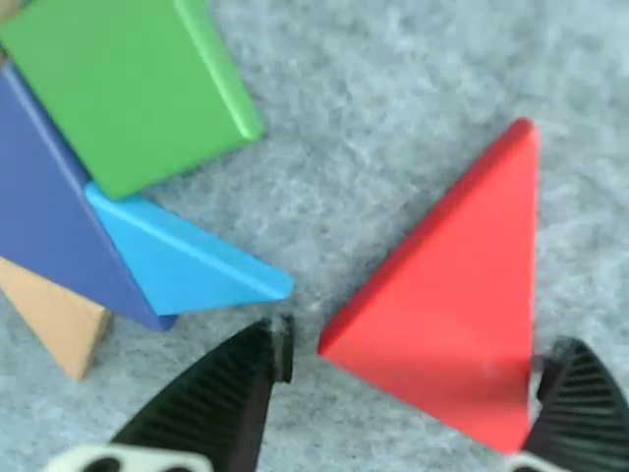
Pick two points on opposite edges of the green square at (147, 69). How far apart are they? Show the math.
Physical size ~ 3.5 cm
Edge pixels: (50, 115), (218, 36)
Size in the image = sqrt((218 - 50)**2 + (115 - 36)**2) = 186 px
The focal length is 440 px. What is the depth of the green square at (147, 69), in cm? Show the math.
Depth = focal length * physical size / size in the image = 440 * 3.5 / 186 = 8.3 cm
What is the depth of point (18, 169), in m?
0.09
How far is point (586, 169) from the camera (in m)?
0.09
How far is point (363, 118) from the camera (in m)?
0.09
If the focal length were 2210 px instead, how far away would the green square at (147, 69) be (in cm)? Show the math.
Depth = focal length * physical size / size in the image = 2210 * 3.5 / 186 = 41.6 cm
